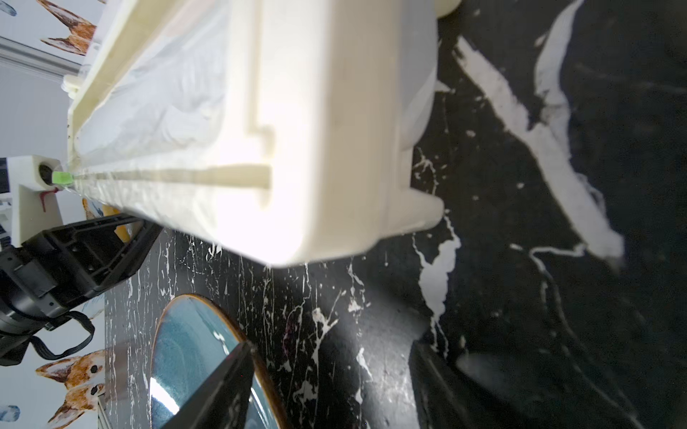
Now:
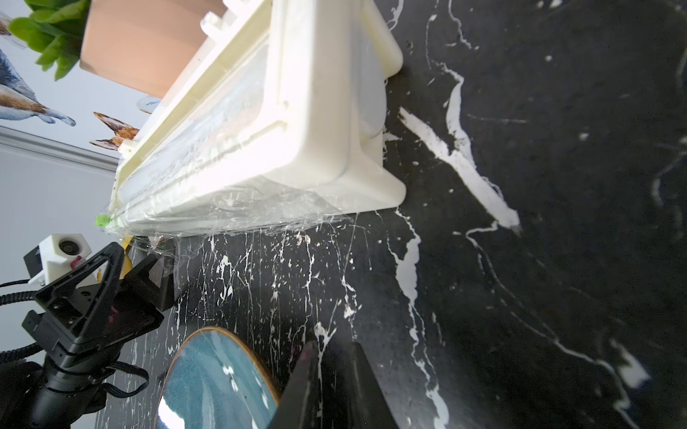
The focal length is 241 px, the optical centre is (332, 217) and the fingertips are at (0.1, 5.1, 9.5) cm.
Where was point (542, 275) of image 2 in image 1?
[638, 334]
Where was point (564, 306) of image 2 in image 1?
[660, 379]
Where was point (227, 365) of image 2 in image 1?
[216, 331]
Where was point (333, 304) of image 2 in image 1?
[336, 292]
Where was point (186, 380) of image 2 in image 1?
[176, 337]
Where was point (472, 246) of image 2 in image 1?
[536, 270]
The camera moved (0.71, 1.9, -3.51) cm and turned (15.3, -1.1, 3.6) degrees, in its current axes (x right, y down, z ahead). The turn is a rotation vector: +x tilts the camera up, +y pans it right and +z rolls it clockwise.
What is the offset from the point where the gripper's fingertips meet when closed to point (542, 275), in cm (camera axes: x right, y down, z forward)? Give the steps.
Same point in image 1: (638, 334)
Lens distortion: small
With the camera's turn undone = (638, 334) rotated by (-15.3, 1.1, -3.6) degrees = (720, 407)
Disparity in x = 720 - 542 = 178 px
Pixels from centre = 720 - 332 = 388 px
Depth = (focal length · move right - pixels from centre · move ahead) / disparity = (241 · 0.71 - 388 · (-3.51)) / 178 = (171.11 - (-1361.88)) / 178 = 1532.99 / 178 = 8.6 cm
Right of the camera ≈ 7.5 cm
Down from the camera ≈ 1.9 cm
From the fingertips = (right, down, depth) - fingertips = (7.5, 1.9, 8.6) - (0.1, 5.1, 9.5) = (7.4, -3.2, -0.9) cm
Between the fingers? no
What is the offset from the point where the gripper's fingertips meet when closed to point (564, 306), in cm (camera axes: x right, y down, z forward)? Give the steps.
Same point in image 1: (660, 379)
Lens distortion: small
With the camera's turn undone = (660, 379) rotated by (-15.3, 1.1, -3.6) degrees = (777, 474)
Disparity in x = 777 - 564 = 213 px
Pixels from centre = 777 - 332 = 445 px
Depth = (focal length · move right - pixels from centre · move ahead) / disparity = (241 · 0.71 - 445 · (-3.51)) / 213 = (171.11 - (-1561.95)) / 213 = 1733.06 / 213 = 8.1 cm
Right of the camera ≈ 7.9 cm
Down from the camera ≈ 2.8 cm
From the fingertips = (right, down, depth) - fingertips = (7.9, 2.8, 8.1) - (0.1, 5.1, 9.5) = (7.8, -2.3, -1.4) cm
Between the fingers? no
